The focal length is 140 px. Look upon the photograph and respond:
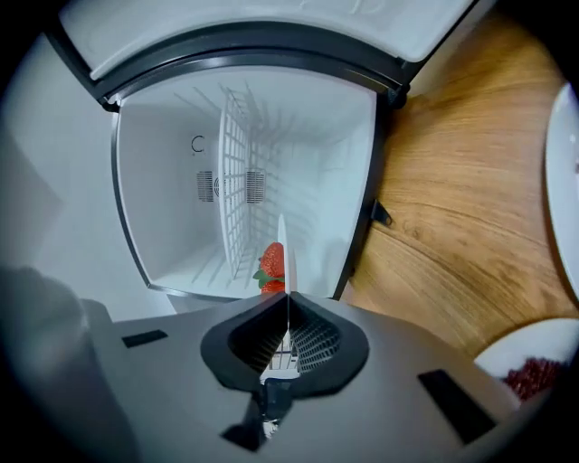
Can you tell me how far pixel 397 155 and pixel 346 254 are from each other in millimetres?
187

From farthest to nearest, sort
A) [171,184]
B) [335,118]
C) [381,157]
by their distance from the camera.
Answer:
1. [171,184]
2. [335,118]
3. [381,157]

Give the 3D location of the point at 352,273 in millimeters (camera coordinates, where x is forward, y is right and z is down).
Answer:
(285, 140, 102)

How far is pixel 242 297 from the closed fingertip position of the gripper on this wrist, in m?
0.18

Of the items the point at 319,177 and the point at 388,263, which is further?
the point at 319,177

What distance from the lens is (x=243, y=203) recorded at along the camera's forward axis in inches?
14.30

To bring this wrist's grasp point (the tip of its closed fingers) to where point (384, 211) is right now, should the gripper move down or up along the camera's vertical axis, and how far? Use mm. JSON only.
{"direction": "up", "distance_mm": 79}

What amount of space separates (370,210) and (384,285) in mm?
126

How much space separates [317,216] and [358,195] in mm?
196

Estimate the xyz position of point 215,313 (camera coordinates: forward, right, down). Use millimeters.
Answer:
(65, -42, 48)

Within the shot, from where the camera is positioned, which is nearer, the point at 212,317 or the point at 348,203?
the point at 212,317

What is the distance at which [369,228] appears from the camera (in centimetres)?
23.9

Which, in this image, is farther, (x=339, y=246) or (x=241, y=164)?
(x=241, y=164)

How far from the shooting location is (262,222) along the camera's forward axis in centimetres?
41.3

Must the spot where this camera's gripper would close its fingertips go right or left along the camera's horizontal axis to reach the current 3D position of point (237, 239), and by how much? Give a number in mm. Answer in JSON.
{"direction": "left", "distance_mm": 117}

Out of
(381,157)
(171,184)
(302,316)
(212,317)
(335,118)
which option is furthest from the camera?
(171,184)

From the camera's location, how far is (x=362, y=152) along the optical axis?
0.18m

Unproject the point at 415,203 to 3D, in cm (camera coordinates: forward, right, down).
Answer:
(14.3, 16.7, -3.4)

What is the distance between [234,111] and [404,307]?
1.354 feet

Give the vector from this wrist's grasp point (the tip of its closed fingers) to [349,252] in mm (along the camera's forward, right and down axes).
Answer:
(126, 114, -9)

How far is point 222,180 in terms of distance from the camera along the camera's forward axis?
19.7 cm

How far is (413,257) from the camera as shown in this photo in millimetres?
143

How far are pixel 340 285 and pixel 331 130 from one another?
34.5 centimetres

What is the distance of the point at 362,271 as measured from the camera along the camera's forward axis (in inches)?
9.87

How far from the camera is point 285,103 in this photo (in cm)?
19.6

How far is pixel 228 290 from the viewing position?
253 mm

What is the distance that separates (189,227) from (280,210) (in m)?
0.29
